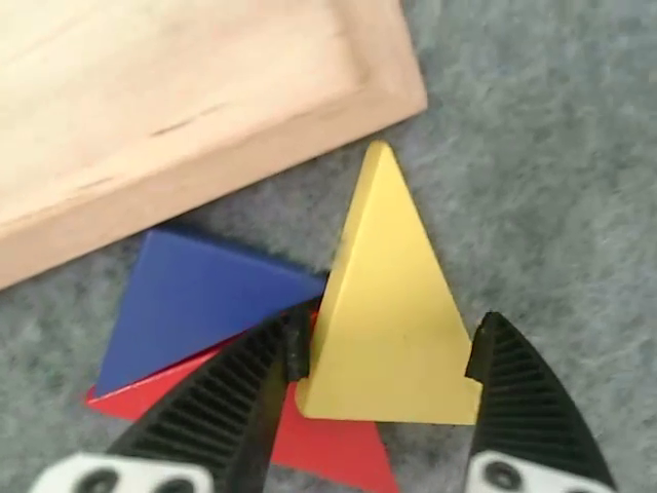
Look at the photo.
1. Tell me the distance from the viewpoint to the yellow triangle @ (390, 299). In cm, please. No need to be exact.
12 cm.
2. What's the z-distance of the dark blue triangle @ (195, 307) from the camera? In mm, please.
114 mm.
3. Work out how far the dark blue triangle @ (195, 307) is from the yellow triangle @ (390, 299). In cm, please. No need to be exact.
5 cm.
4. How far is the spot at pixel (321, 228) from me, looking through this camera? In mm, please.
120 mm.
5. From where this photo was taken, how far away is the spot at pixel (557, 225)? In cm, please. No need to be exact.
13 cm.
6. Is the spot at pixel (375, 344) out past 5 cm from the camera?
Yes.
